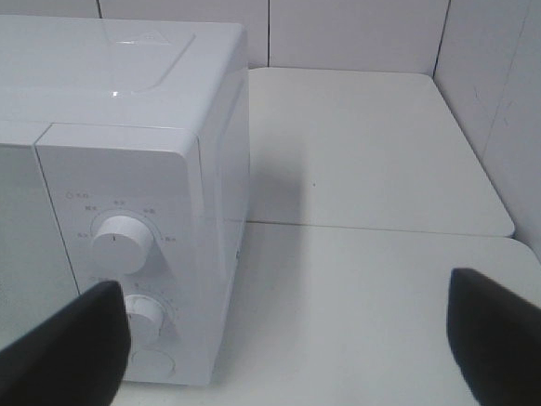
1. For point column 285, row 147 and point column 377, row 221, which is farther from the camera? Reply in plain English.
Comparing how far point column 285, row 147 and point column 377, row 221 are from the camera, the farther is point column 285, row 147.
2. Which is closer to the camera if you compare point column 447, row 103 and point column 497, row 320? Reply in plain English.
From the camera's viewpoint, the closer of point column 447, row 103 and point column 497, row 320 is point column 497, row 320.
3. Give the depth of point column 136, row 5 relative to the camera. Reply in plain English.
In camera coordinates, point column 136, row 5 has a depth of 37.4 in.
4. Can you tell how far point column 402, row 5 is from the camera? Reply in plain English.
The camera sees point column 402, row 5 at a depth of 36.6 in.
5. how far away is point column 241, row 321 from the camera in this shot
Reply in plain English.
Measured from the camera, point column 241, row 321 is 19.1 in away.
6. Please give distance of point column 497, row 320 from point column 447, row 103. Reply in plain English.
From point column 497, row 320 to point column 447, row 103 it is 35.8 in.
